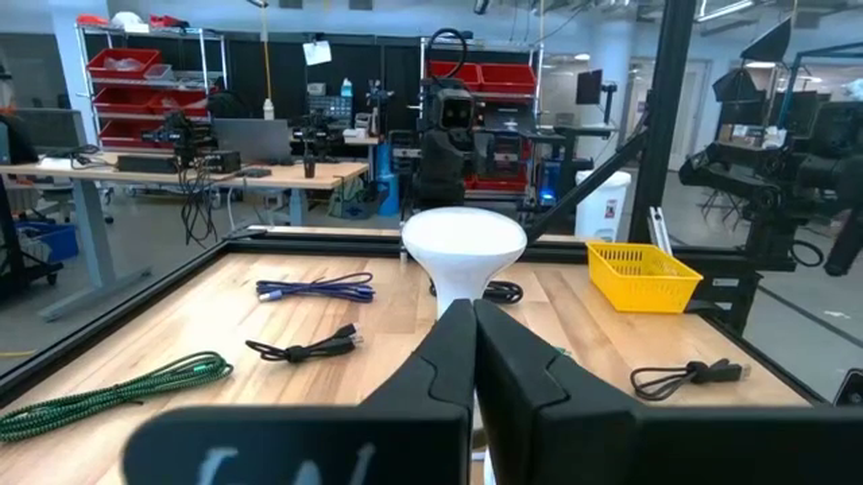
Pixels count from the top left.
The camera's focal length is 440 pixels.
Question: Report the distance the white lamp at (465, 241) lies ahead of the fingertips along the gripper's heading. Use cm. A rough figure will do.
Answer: 19

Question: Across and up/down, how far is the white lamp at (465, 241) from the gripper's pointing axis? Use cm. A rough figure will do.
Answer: right 1 and down 5

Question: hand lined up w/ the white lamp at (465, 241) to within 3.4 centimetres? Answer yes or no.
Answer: No

